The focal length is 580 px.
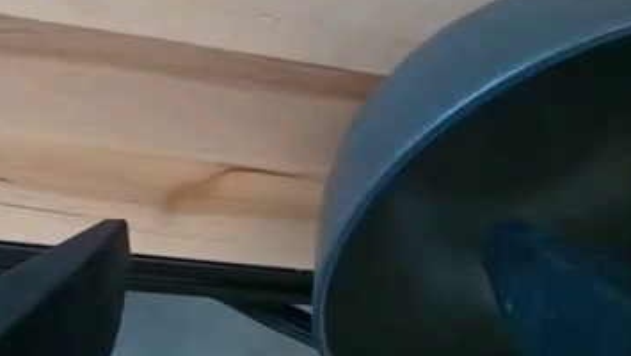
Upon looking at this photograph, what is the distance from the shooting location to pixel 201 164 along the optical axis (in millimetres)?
191

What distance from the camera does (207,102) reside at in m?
0.18

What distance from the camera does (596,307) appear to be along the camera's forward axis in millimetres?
82

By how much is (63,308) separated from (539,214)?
0.12m

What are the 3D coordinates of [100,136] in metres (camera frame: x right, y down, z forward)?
(-0.069, -0.013, 0.179)

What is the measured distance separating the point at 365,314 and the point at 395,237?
19 millimetres

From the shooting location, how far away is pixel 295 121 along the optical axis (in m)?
0.18

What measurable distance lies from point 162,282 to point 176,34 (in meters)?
0.10

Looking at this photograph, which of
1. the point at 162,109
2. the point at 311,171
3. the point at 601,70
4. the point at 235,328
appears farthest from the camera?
the point at 235,328

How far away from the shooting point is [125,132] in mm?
179

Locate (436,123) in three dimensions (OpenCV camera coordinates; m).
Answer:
(0.018, -0.008, 0.089)

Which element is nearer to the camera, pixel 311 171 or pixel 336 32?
pixel 336 32

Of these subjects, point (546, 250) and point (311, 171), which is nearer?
point (546, 250)

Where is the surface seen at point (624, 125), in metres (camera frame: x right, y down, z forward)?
(0.069, -0.012, 0.136)

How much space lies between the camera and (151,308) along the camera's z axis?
237 mm

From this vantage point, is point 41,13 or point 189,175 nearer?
point 41,13

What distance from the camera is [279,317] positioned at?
0.798 ft

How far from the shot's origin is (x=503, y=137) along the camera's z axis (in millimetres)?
135

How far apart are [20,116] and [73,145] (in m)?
0.02

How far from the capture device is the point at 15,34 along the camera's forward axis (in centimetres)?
15.4

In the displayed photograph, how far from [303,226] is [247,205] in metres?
0.02

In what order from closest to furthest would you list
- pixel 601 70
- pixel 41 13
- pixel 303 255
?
pixel 601 70 → pixel 41 13 → pixel 303 255

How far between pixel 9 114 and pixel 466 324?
0.480 feet
